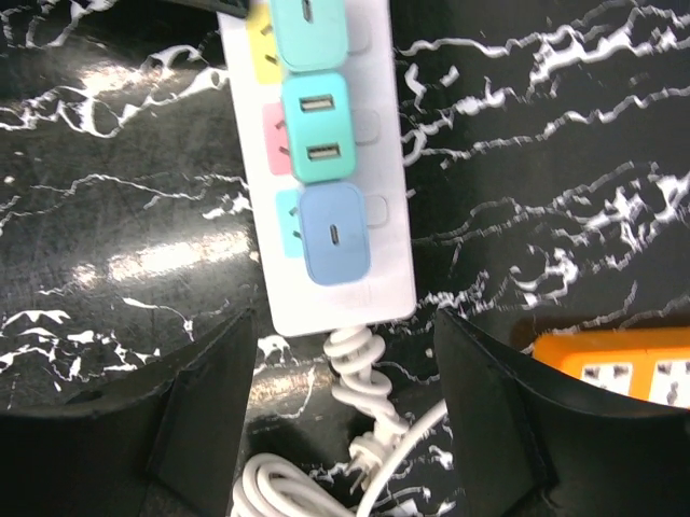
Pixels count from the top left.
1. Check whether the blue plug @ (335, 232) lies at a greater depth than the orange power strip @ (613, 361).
No
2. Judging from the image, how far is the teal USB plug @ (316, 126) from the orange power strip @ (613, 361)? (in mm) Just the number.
225
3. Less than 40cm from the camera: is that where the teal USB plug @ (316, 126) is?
Yes
